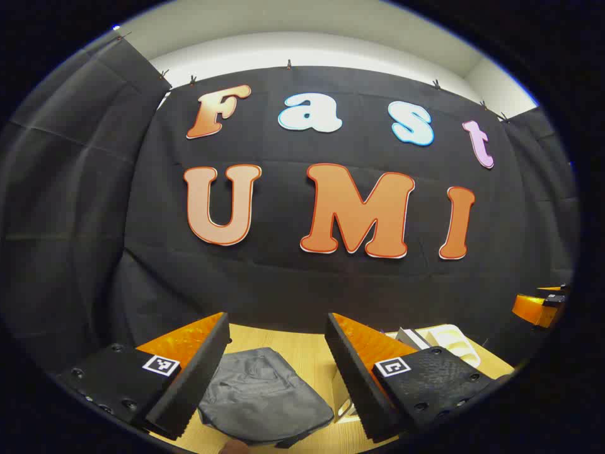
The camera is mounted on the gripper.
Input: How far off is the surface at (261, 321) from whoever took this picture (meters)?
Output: It's about 0.722 meters away.
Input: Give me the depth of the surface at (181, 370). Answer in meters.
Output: I'd estimate 0.056 meters.
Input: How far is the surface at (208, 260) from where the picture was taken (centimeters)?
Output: I'd say 69.0 centimeters.
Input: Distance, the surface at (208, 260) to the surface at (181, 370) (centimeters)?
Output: Approximately 70.5 centimeters.
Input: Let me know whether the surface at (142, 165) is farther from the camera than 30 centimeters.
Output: yes
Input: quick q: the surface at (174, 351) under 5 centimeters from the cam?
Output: no
